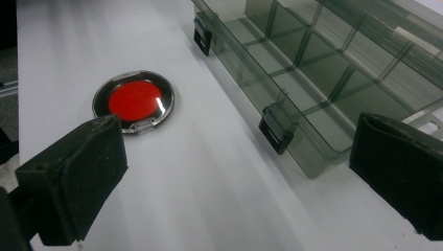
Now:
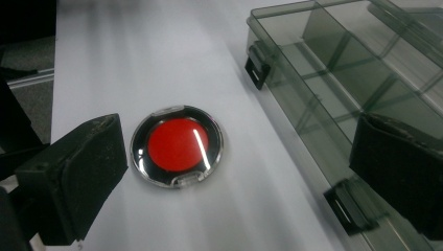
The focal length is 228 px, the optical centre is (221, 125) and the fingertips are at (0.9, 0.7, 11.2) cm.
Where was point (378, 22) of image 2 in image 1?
out of view
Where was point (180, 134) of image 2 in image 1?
[137, 93]
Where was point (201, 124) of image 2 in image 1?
[155, 84]
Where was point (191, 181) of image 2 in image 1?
[146, 125]
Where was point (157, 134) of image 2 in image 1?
[116, 94]
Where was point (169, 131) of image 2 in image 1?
[127, 91]
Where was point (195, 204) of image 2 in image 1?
[152, 145]
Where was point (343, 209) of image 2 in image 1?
[272, 134]
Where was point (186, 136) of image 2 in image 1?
[142, 93]
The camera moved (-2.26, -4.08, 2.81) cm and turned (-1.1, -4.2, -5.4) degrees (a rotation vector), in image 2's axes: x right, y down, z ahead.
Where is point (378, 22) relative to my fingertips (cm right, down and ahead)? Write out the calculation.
In image 1: out of view, so can't triangulate
Depth ≈ 21.5 cm
Right of the camera ≈ 15.0 cm
Down from the camera ≈ -9.8 cm
From the fingertips = (right, down, depth) - fingertips = (15.0, -9.8, 21.5) - (0.9, 0.7, 11.2) = (14.1, -10.5, 10.3) cm
Between the fingers? no
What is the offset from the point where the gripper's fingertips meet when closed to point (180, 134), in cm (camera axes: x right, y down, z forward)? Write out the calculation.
In image 1: (137, 93)
Lens distortion: small
With the camera's turn undone = (137, 93) rotated by (1.1, 4.2, 5.4) degrees = (159, 82)
Disparity in y = 82 - 134 = -52 px
Pixels from centre = 82 - 125 = -43 px
Depth = (focal length · move down - pixels from centre · move ahead) / disparity = (228 · (-4.08) - (-43) · 2.81) / (-52) = (-930.24 - (-120.83)) / (-52) = -809.41 / (-52) = 15.6 cm
Right of the camera = (x - centre x) · depth / focal length = (180 - 221) · 15.6 / 228 = -2.8 cm
Down from the camera = (y - centre y) · depth / focal length = (134 - 125) · 15.6 / 228 = 0.6 cm
From the fingertips = (right, down, depth) - fingertips = (-2.8, 0.6, 15.6) - (0.9, 0.7, 11.2) = (-3.7, -0.1, 4.4) cm
Between the fingers? no
